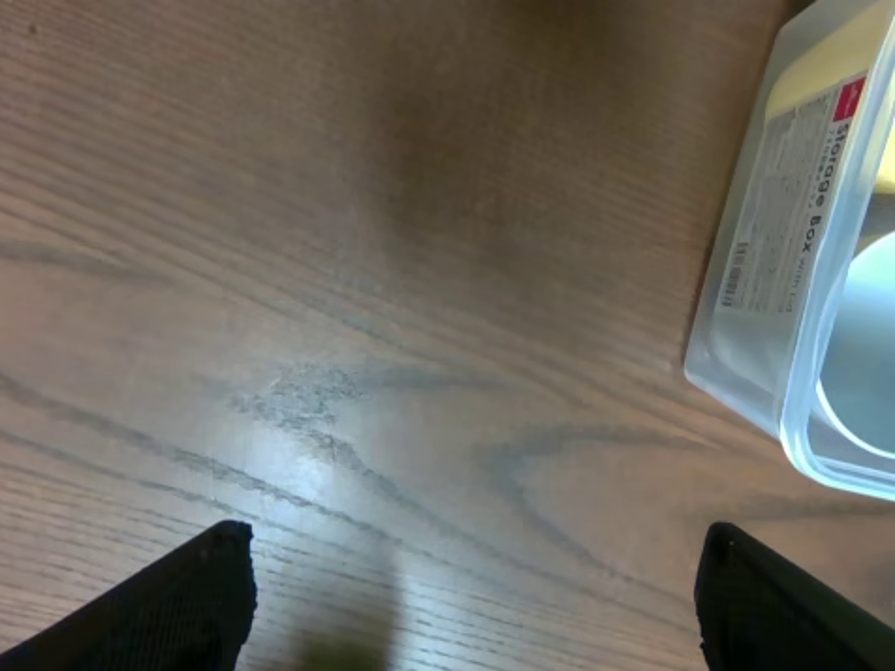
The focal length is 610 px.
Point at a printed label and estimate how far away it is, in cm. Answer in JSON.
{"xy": [786, 203], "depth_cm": 20.6}
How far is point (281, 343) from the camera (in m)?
0.257
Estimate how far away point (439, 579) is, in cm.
27.9
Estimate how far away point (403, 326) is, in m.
0.261
